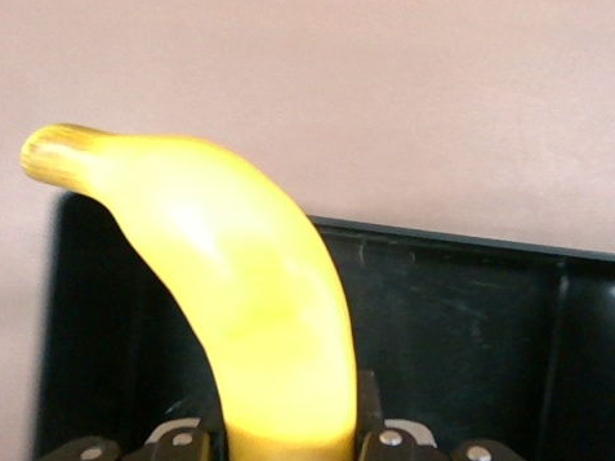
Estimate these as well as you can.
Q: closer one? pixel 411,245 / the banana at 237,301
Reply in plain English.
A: In the comparison between pixel 411,245 and the banana at 237,301, the closer to the camera is the banana at 237,301.
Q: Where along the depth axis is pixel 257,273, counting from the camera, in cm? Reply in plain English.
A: Measured from the camera, pixel 257,273 is 10.6 cm away.
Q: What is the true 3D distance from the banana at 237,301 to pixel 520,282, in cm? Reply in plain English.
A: From the banana at 237,301 to pixel 520,282 it is 28.1 cm.
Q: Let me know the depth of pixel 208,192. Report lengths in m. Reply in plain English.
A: Pixel 208,192 lies at roughly 0.109 m from the camera.
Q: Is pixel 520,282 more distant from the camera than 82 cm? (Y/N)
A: N
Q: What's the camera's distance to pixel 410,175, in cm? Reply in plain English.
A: From the lens, pixel 410,175 is about 34.6 cm away.
